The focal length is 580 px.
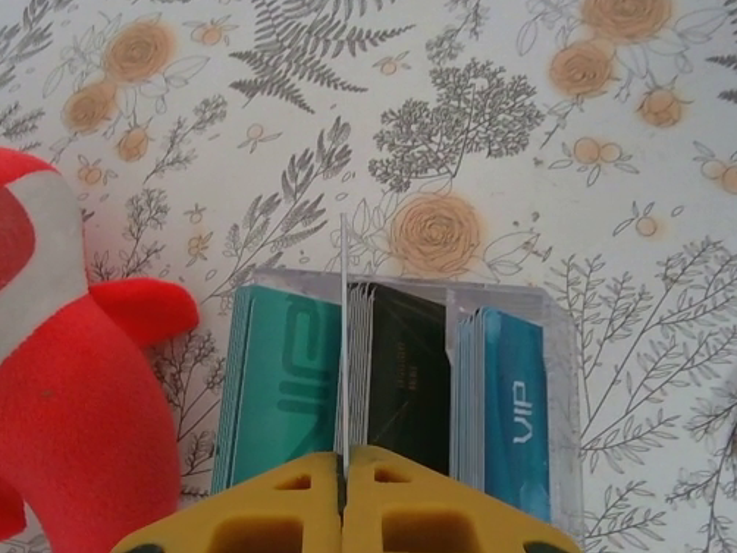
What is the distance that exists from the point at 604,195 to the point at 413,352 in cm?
12.2

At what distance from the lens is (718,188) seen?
0.829 ft

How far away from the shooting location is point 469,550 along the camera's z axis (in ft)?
0.228

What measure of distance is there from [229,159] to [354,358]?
5.64 inches

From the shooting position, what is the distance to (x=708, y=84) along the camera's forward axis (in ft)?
0.874

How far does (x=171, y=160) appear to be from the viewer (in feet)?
0.938

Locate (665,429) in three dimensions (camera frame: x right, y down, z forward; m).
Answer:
(0.114, 0.058, 0.229)

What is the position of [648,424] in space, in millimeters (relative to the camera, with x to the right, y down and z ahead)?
(108, 57, 230)

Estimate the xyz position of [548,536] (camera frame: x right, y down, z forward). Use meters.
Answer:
(0.020, 0.029, 0.066)

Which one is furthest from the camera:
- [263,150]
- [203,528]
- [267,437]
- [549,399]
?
[263,150]

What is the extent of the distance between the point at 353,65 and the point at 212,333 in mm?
150

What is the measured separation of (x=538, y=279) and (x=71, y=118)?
25.3 cm

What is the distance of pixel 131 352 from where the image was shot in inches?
8.74

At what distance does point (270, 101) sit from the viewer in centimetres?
28.9

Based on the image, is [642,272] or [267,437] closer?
[267,437]

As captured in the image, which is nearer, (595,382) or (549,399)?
(549,399)

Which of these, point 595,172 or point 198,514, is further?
point 595,172

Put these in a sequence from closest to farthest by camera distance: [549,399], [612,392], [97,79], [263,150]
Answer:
[549,399], [612,392], [263,150], [97,79]

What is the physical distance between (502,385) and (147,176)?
0.200 metres

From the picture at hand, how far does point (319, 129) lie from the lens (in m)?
0.282

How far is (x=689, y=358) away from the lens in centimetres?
23.5

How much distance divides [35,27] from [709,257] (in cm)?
37.0

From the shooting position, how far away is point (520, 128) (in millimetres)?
270
